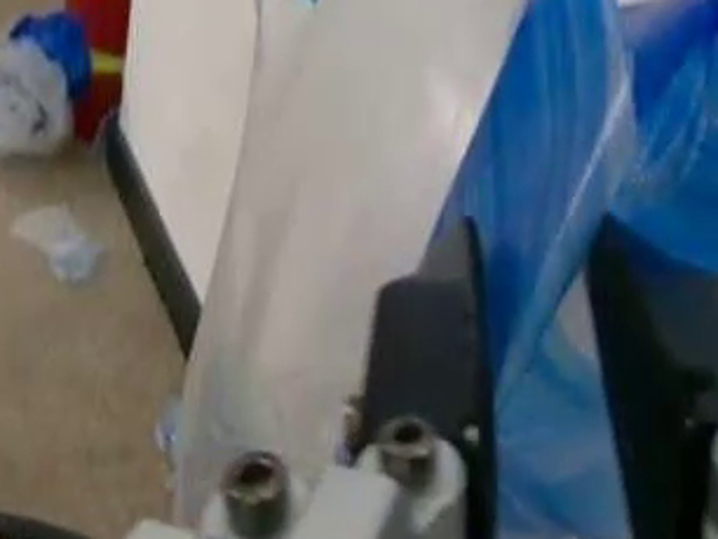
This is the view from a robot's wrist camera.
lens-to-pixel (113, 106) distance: 96.8 centimeters
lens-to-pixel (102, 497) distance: 65.0 centimeters
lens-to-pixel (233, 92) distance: 68.0 centimeters
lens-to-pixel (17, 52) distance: 89.9 centimeters
